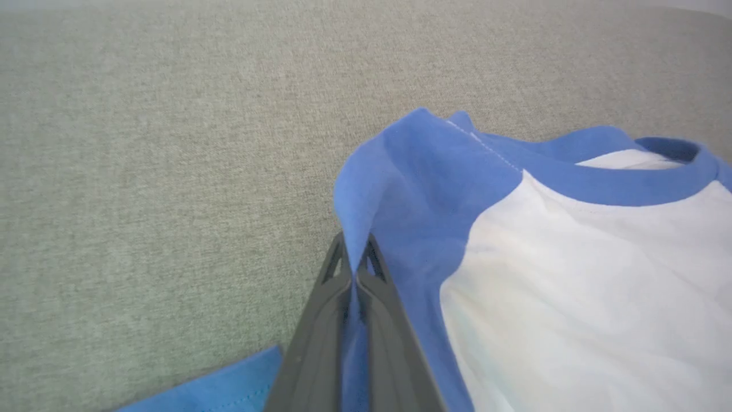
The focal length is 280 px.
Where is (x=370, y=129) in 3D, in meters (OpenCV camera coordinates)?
(0.004, -0.043, 0.172)

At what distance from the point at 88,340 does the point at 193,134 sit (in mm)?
105

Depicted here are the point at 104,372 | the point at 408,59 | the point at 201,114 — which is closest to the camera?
the point at 104,372

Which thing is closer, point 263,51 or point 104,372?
point 104,372

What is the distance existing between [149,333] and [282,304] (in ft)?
0.180

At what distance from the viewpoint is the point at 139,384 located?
10.8cm

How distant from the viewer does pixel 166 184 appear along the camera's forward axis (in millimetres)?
141

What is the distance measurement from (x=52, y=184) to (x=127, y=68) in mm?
81

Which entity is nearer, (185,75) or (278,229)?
(278,229)

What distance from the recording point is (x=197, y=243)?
13.2 centimetres

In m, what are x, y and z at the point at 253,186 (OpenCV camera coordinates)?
(-0.056, -0.007, 0.146)

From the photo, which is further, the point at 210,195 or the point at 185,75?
the point at 185,75

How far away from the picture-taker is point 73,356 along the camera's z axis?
0.355 ft

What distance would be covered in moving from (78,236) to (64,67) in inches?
4.64

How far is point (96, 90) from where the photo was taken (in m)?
0.160

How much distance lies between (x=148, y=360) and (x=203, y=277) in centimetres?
3.7

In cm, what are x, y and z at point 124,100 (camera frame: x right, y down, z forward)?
(-13.7, -5.8, 15.9)

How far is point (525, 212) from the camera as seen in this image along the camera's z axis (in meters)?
0.137

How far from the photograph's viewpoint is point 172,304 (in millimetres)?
121

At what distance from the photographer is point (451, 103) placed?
185mm

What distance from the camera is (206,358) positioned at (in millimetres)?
115

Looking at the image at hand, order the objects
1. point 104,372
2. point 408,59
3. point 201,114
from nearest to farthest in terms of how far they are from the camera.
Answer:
1. point 104,372
2. point 201,114
3. point 408,59

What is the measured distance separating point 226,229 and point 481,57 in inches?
7.46
